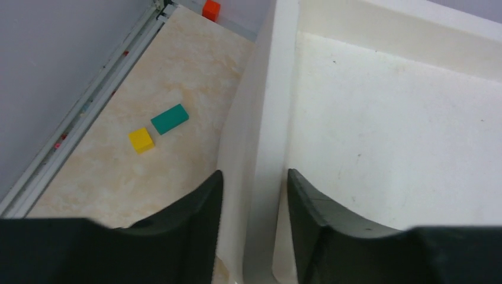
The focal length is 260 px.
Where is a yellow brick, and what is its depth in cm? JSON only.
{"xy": [140, 138], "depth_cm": 34.8}
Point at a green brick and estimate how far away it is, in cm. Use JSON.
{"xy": [173, 116], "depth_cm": 38.1}
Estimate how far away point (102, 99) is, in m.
0.390
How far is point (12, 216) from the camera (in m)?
0.331
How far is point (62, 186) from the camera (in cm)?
33.1
